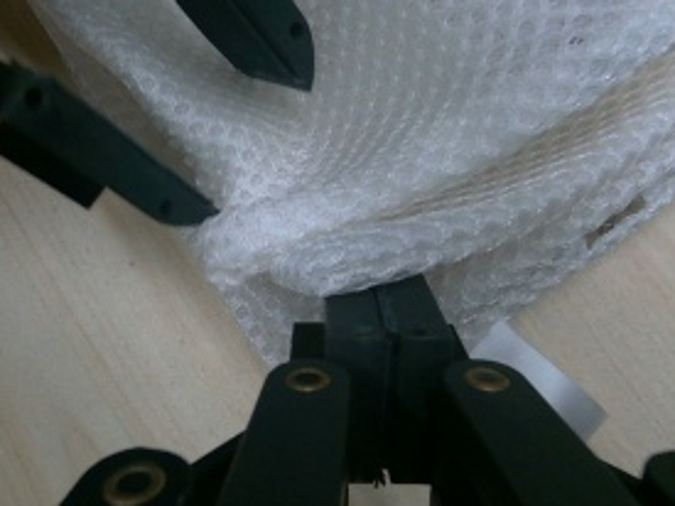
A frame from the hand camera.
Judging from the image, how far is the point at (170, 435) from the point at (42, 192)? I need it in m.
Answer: 0.065 m.
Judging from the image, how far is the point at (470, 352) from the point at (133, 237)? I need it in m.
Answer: 0.079 m.
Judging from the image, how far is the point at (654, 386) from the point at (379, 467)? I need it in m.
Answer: 0.073 m.
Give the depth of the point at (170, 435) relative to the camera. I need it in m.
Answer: 0.114 m.
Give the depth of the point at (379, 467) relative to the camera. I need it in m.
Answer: 0.071 m.
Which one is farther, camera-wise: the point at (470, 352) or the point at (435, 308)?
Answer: The point at (470, 352).
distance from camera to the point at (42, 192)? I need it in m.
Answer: 0.126 m.
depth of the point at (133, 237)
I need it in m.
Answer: 0.123 m.
